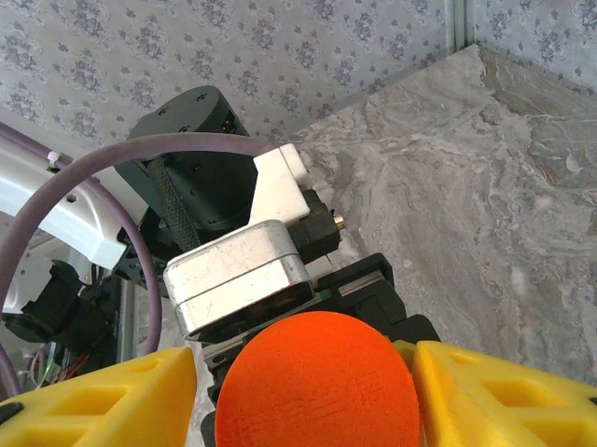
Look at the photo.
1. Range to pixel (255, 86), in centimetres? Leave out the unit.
67.2
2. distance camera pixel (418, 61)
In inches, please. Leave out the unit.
28.9
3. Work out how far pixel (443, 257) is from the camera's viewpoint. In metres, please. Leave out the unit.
0.419
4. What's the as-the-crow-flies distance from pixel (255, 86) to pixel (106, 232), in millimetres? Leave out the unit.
513
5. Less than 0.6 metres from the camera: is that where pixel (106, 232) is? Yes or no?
yes
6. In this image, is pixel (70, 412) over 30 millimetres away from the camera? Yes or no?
yes
